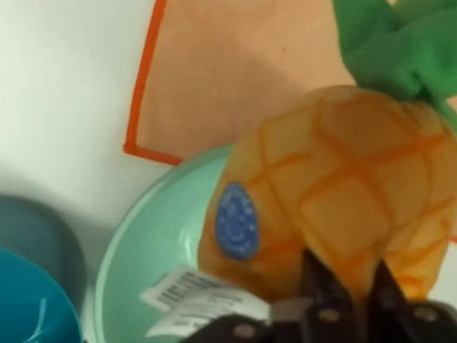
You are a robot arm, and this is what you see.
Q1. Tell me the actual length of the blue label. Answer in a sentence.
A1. Measured along its longest side, the blue label is about 2.2 cm.

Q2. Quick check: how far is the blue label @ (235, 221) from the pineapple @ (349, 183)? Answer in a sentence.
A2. Taking depth into account, the blue label and the pineapple are 3.5 cm apart.

